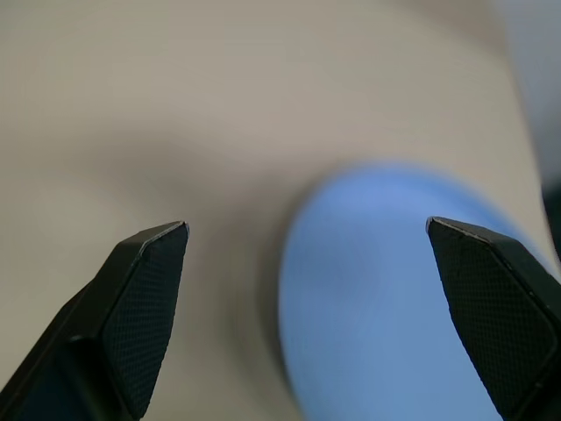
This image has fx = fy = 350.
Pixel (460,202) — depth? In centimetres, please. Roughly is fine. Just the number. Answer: 25
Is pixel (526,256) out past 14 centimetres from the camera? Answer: no
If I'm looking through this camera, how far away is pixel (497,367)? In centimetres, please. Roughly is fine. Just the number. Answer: 7
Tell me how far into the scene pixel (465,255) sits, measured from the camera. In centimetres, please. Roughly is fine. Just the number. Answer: 8
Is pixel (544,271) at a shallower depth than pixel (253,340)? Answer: yes
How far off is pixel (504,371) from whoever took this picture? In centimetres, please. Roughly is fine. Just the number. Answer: 7
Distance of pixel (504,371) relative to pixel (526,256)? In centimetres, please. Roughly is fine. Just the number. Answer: 2
